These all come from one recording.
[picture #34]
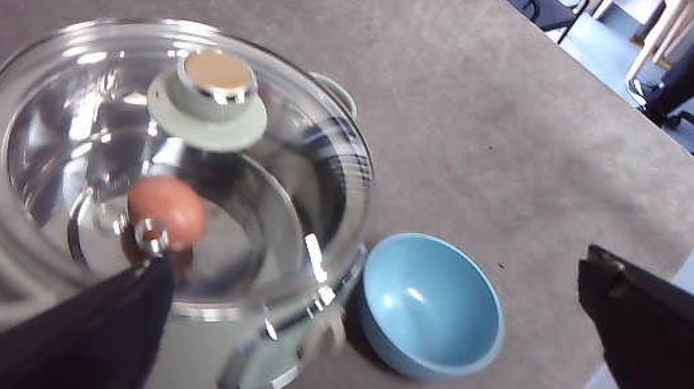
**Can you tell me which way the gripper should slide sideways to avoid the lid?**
Right.

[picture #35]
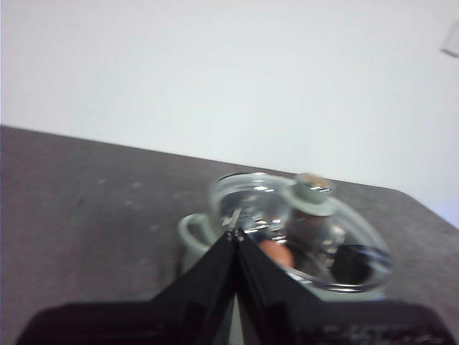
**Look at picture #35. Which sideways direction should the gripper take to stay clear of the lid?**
Left.

